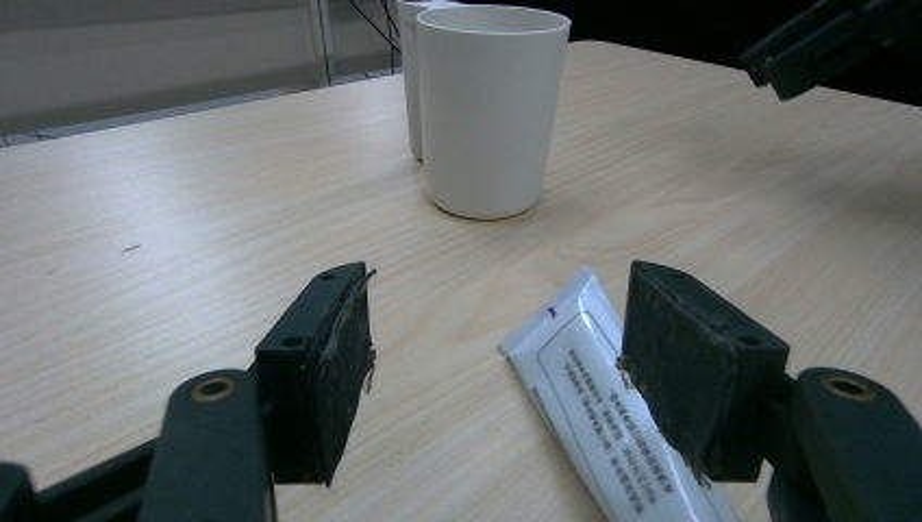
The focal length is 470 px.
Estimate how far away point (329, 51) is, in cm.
127.6
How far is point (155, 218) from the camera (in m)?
0.253
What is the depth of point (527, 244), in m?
0.239
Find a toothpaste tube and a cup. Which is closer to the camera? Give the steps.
Toothpaste tube: pixel (562, 351), depth ~ 15.2 cm
Cup: pixel (490, 48), depth ~ 19.9 cm
Depths: 15.2 < 19.9
Answer: toothpaste tube
